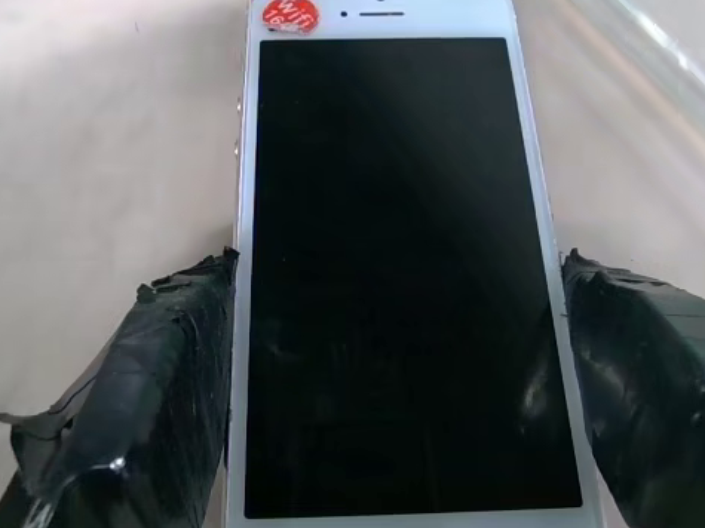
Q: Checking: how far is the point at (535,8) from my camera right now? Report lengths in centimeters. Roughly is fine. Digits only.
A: 14
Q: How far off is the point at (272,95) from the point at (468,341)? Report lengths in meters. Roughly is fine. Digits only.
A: 0.06
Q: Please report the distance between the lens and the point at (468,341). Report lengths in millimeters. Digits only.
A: 94
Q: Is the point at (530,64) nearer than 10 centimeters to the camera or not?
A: nope
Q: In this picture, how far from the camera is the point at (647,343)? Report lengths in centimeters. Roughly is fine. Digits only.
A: 7
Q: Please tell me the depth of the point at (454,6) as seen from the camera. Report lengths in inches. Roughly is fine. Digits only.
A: 5
